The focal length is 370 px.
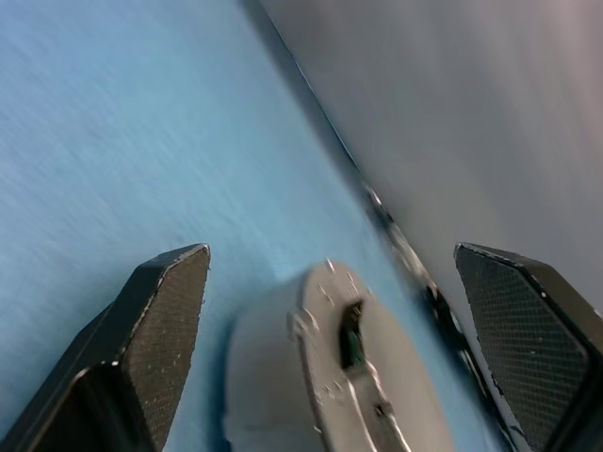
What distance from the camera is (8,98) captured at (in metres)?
0.100

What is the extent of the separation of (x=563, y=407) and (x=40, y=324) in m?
0.104

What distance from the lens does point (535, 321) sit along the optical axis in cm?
6.9

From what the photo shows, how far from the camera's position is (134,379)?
60 millimetres

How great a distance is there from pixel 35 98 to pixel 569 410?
14.8 cm

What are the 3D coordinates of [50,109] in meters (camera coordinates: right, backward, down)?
(-0.076, -0.110, -0.036)

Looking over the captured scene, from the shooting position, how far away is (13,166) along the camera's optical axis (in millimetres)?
93

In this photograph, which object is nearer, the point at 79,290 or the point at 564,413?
the point at 564,413

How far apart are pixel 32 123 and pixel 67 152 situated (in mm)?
11

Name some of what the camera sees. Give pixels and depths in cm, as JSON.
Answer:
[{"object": "housing", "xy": [330, 378], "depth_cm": 10.1}]

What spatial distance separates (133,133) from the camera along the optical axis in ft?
0.452

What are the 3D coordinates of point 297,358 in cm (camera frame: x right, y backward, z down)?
(-0.2, -10.1, 3.5)

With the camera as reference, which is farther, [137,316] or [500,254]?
[500,254]

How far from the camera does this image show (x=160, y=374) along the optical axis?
0.070 metres

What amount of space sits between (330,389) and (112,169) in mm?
96

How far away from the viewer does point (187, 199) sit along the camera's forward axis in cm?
14.7

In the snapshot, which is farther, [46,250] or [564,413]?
[46,250]

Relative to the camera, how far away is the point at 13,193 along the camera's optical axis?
0.293ft
